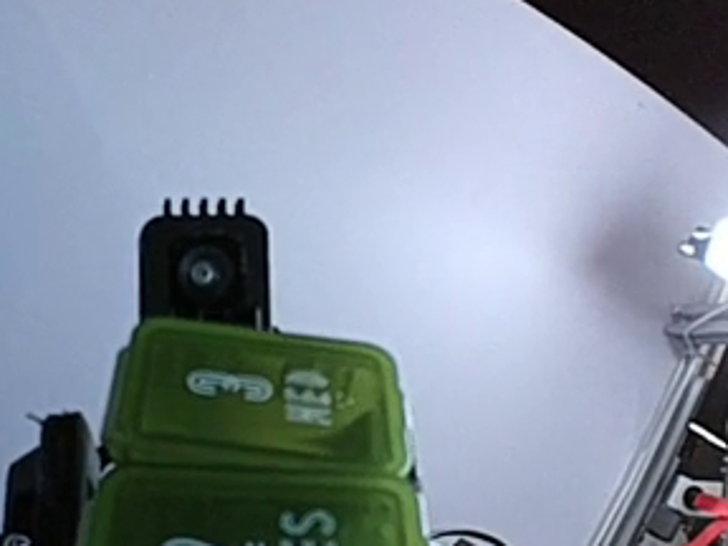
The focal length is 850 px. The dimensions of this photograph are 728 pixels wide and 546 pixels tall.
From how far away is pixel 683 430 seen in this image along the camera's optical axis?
81.6cm

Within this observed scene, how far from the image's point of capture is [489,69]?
0.821 m

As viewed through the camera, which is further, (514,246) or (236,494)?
(514,246)

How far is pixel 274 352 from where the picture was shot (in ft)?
0.373

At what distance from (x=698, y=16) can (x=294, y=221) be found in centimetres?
239.1

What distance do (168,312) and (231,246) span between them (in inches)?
0.97

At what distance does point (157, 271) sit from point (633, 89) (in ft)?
2.440

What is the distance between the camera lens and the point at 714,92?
2.966 metres

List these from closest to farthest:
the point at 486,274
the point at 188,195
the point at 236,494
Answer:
the point at 236,494 < the point at 188,195 < the point at 486,274

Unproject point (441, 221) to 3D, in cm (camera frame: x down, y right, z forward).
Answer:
(-4.8, 7.2, 79.7)

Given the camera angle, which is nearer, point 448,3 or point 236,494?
point 236,494

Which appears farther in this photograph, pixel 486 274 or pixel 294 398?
pixel 486 274

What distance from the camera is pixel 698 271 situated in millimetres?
854

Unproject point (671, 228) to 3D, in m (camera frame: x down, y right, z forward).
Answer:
(-0.050, 0.320, 0.851)

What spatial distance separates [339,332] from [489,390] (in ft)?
0.502

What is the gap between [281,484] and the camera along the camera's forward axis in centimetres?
9.5

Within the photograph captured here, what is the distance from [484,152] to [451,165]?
0.037 m

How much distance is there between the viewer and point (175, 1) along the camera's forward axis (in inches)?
30.10

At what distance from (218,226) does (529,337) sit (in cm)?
61.7

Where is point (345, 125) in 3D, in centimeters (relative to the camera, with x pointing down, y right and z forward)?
(-13.7, -1.6, 78.6)

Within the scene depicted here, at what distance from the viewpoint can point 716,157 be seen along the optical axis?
87.1 cm

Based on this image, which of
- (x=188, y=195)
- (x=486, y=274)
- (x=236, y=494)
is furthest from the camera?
(x=486, y=274)

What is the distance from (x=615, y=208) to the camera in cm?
83.8
